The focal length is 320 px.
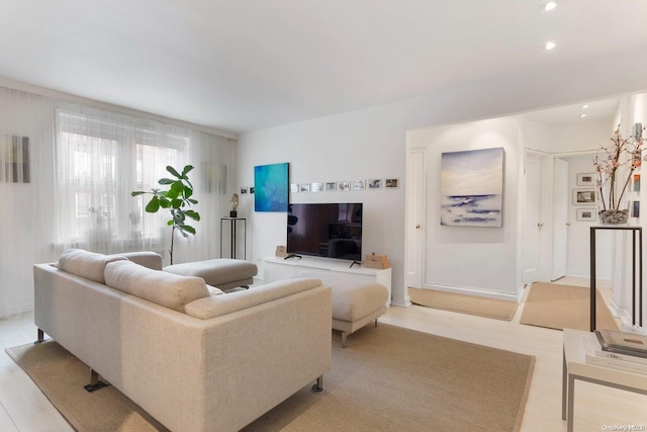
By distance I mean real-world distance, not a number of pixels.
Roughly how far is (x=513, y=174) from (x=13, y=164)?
20.1ft

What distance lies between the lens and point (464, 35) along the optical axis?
2.53 metres

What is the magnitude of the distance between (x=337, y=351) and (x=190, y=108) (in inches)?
144

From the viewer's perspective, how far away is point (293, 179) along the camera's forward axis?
16.9ft

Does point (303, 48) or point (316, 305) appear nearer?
point (316, 305)

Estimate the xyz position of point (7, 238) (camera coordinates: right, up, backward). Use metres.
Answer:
(-3.41, -0.24, -3.48)

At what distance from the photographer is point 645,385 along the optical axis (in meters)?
1.36

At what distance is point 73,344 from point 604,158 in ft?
23.3

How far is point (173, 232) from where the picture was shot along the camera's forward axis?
15.6ft

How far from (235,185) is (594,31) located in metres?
5.20

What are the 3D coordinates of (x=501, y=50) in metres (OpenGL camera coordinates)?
(1.52, 1.41, -2.75)

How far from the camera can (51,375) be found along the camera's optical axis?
7.39ft

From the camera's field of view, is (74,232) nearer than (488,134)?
Yes

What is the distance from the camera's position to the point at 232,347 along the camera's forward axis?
57.5 inches

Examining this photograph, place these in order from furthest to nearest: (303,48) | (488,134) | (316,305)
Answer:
(488,134) > (303,48) > (316,305)

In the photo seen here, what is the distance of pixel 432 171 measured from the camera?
511 cm

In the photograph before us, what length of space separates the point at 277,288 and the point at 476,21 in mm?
2336

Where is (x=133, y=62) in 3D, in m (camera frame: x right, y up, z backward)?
(-1.75, 1.42, -2.98)

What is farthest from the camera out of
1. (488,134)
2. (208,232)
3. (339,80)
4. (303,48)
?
(208,232)

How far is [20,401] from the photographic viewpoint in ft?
6.50

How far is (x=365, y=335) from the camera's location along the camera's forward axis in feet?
10.1

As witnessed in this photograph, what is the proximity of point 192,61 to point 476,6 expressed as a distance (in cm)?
237

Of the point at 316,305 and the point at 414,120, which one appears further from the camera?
the point at 414,120
